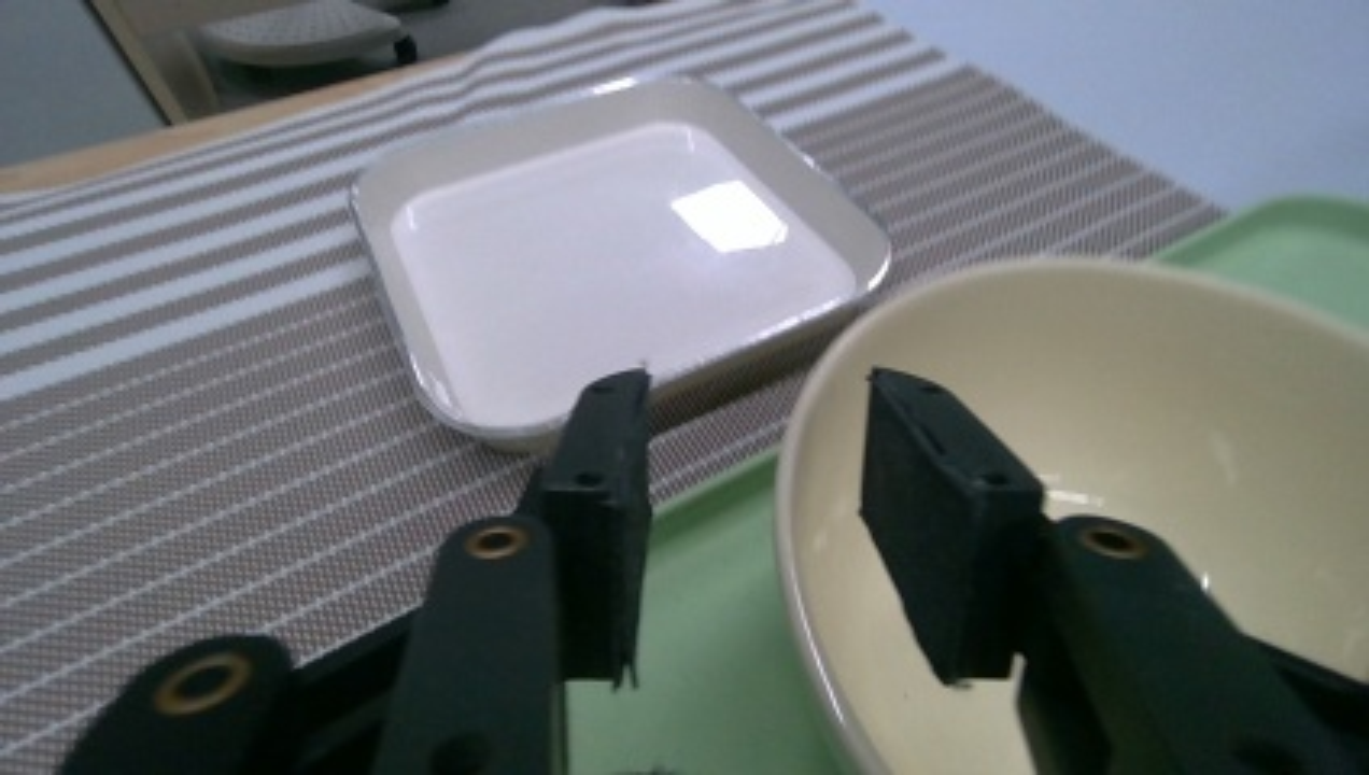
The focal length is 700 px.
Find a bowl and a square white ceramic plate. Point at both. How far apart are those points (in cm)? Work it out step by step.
Bowl: pixel (1170, 389), depth ≈ 14.5 cm
Square white ceramic plate: pixel (605, 234), depth ≈ 25.3 cm
Gap in the image plane ≈ 14.1 cm
Depth gap = 25.3 - 14.5 = 10.8 cm
Total distance = √(gap in the image plane² + depth gap²) = √(14.1² + 10.8²) = 17.8 cm
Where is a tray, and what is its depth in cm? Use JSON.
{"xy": [1289, 247], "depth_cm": 24.1}
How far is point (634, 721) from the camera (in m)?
0.147
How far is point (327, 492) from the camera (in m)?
0.186
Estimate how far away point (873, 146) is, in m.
0.289
